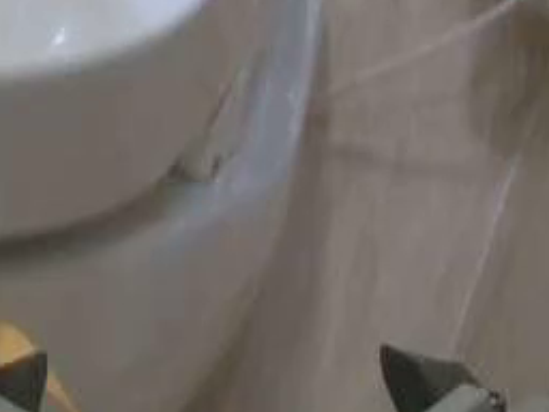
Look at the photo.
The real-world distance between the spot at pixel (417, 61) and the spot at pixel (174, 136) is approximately 544 mm.
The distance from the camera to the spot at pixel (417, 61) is 850 mm.
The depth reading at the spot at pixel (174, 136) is 363 mm.
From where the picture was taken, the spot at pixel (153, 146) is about 338 mm away.
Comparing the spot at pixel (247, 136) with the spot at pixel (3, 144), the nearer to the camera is the spot at pixel (3, 144).
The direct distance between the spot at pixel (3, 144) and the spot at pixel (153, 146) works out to 105 mm.
